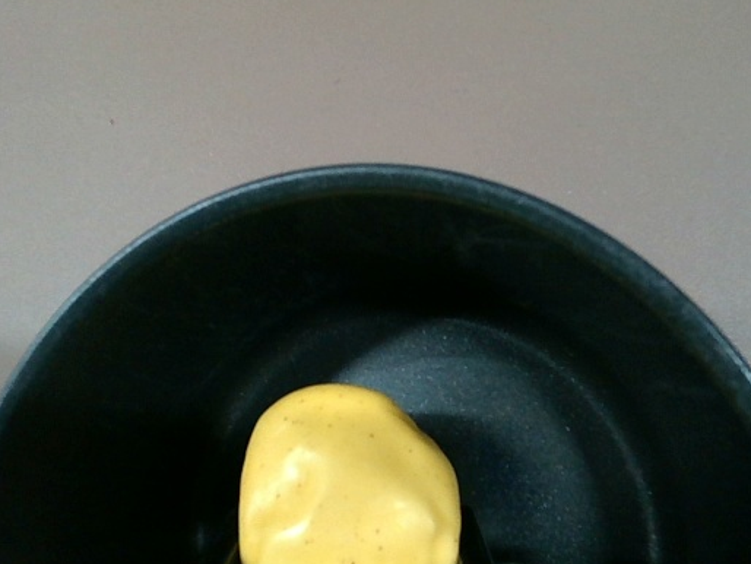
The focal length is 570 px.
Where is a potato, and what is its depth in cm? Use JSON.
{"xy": [348, 491], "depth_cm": 13.3}
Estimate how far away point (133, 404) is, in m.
0.16
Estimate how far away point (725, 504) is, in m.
0.12
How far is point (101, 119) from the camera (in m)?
0.25
